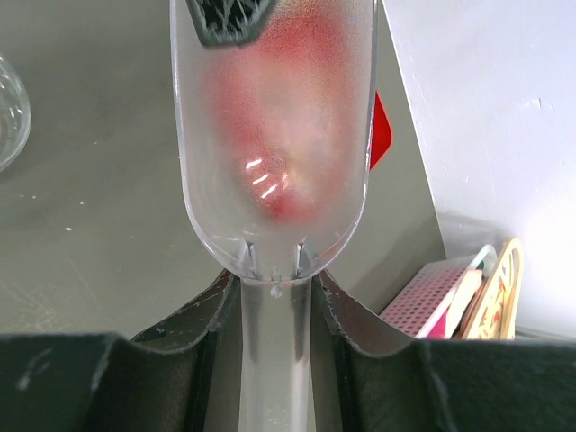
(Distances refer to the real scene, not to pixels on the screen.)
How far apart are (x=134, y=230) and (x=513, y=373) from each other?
291 mm

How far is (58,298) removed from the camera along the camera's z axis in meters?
0.249

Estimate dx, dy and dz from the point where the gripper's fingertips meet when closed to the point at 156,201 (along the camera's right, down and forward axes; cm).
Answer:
(-10.7, -3.5, 14.6)

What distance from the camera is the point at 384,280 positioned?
535 millimetres

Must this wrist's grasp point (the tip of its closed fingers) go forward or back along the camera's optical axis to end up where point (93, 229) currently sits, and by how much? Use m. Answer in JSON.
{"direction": "forward", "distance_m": 0.114}

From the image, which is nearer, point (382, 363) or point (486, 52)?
point (382, 363)

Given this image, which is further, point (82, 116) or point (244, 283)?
point (82, 116)

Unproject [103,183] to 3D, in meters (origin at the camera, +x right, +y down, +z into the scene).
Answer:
(-0.140, -0.027, 0.267)

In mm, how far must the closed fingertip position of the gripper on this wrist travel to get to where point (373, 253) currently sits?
386

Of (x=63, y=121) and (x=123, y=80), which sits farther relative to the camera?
(x=123, y=80)

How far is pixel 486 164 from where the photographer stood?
543 millimetres

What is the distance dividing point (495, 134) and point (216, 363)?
56.4 cm

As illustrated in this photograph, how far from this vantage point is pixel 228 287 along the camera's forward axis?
0.353ft

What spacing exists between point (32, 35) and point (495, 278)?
0.579 meters

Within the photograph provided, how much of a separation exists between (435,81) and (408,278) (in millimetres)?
312

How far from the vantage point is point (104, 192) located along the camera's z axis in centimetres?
26.8

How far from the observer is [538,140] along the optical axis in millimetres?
478

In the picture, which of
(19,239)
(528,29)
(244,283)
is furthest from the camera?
(528,29)

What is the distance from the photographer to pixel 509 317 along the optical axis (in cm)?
52.9

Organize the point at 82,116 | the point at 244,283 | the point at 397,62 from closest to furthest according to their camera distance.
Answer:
the point at 244,283 → the point at 82,116 → the point at 397,62

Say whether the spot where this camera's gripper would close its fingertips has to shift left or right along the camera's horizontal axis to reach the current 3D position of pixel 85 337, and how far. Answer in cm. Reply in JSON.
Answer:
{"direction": "left", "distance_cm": 1.6}

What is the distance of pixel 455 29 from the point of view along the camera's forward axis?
0.475 metres

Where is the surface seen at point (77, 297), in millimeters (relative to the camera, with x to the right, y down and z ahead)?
(-155, 58, 258)

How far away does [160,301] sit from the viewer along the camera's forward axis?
300 mm

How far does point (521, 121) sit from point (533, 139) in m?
0.029

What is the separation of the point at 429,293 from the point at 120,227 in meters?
0.410

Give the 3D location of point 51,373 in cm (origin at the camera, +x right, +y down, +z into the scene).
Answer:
(-2.1, 1.4, 3.2)
